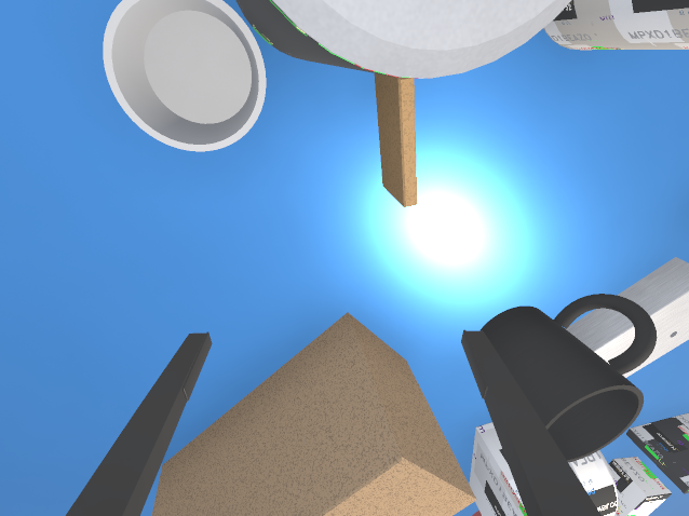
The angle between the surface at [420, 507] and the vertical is 90°.
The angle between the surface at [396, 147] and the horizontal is 89°.
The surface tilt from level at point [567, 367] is 88°.
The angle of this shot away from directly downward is 33°.
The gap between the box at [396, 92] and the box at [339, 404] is 3 inches.
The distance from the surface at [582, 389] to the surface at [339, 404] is 5 inches.
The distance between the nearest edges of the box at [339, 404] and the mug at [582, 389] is 2 inches.
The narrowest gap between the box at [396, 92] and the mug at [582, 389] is 5 inches.
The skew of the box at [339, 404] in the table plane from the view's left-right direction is 40°.
